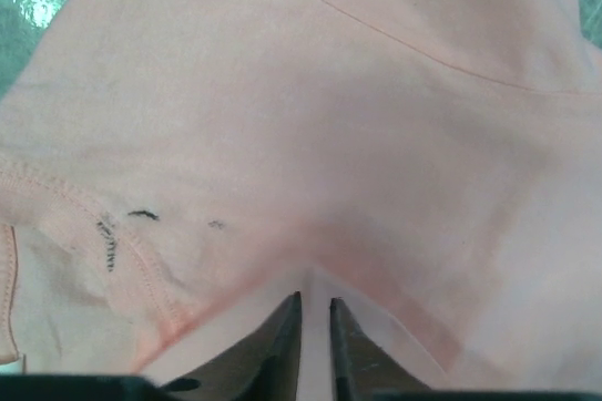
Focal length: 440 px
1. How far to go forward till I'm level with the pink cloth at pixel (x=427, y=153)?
0.085 m
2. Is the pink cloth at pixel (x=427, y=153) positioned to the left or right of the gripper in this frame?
Right
